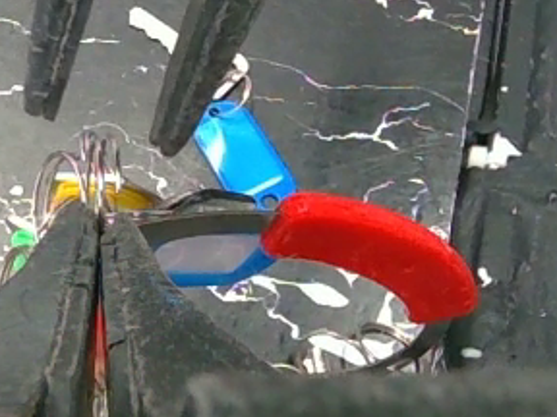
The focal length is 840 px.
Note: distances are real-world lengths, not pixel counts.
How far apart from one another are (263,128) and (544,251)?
0.326 feet

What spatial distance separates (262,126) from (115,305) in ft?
0.696

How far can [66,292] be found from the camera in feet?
0.323

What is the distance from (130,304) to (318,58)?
23.3 centimetres

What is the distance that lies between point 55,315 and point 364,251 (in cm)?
8.7

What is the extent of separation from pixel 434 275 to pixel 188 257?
0.052 metres

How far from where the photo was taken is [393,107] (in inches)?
12.20

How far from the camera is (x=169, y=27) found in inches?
12.51

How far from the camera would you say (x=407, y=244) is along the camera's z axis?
16.8 centimetres

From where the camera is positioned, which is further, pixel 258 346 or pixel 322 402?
pixel 258 346

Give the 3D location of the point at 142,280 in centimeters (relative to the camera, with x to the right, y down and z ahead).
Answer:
(-1.7, 0.9, 10.5)

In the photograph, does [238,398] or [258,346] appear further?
[258,346]

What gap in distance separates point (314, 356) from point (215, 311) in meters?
0.033

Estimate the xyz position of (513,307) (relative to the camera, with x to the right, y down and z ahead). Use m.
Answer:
(0.072, 0.030, 0.286)

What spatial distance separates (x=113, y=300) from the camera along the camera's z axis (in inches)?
3.85

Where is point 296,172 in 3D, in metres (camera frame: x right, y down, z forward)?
(0.005, -0.013, 0.296)

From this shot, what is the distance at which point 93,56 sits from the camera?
311 mm

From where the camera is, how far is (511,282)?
0.951ft

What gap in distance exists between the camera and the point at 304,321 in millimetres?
276

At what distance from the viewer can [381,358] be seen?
10.74 inches
